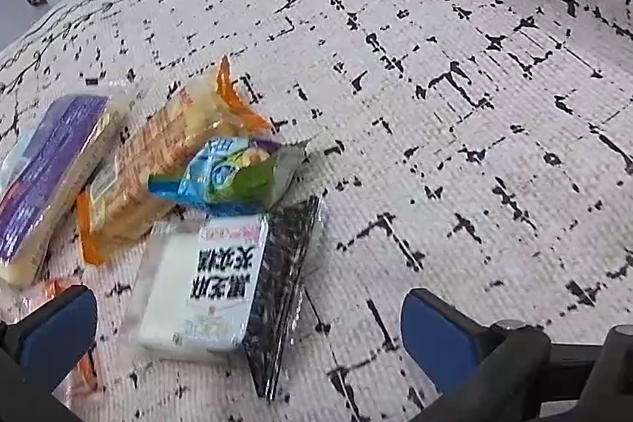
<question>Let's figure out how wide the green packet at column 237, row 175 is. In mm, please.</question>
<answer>29 millimetres</answer>
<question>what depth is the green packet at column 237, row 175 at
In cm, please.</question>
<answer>19 centimetres</answer>
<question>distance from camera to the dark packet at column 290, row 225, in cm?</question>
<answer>19 centimetres</answer>
